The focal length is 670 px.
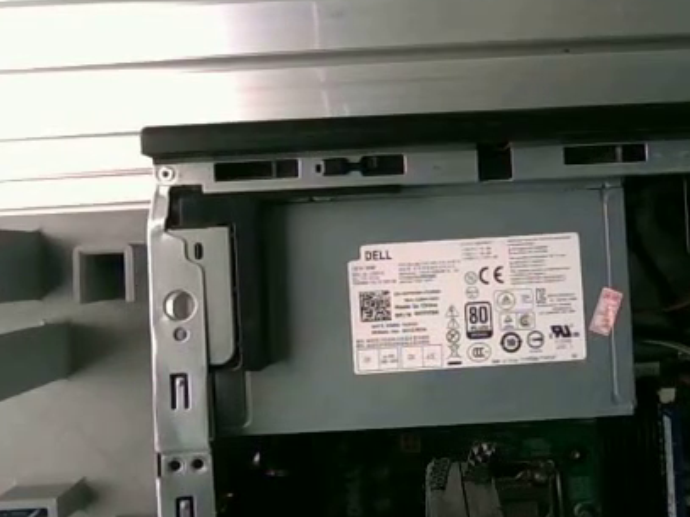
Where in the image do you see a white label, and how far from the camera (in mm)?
[467,304], 219 mm

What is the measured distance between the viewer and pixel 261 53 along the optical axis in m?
0.382

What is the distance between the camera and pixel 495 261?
0.713ft

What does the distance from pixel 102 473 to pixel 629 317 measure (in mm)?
301

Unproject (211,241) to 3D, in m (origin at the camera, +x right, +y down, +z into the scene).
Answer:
(-0.041, -0.005, 0.213)

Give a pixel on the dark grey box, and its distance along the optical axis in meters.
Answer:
(302, 372), 0.223 meters

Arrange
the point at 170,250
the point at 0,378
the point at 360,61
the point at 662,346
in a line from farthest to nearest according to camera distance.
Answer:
the point at 360,61
the point at 662,346
the point at 0,378
the point at 170,250

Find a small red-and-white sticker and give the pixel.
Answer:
(609, 311)

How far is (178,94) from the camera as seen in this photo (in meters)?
0.387

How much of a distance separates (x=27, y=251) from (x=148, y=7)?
0.150m

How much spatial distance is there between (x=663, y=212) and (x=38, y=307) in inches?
13.76

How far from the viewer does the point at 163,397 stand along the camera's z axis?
0.215 m

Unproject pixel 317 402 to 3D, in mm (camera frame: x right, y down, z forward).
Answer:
(-8, 47, 223)

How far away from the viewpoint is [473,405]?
0.219 m

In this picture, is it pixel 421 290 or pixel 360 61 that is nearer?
pixel 421 290

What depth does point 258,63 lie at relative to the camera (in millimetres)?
382

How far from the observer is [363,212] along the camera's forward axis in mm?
221

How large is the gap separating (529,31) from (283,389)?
0.256 metres

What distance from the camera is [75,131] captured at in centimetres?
39.2

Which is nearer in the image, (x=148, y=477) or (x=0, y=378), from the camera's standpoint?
(x=0, y=378)
